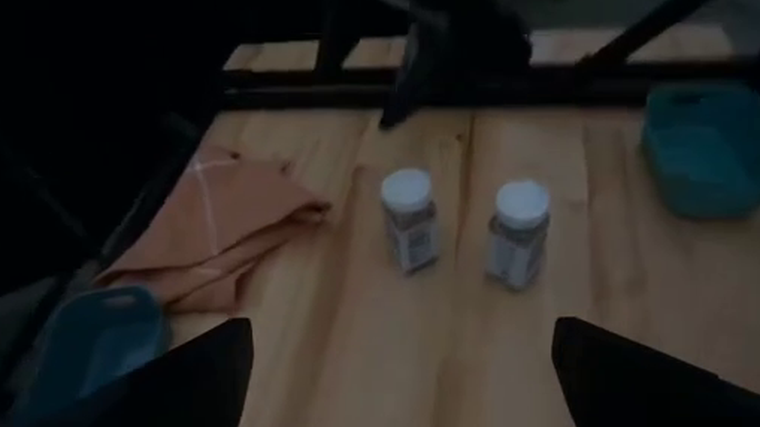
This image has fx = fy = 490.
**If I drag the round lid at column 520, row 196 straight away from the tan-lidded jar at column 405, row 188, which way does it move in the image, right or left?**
right

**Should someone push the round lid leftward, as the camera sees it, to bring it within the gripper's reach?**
yes

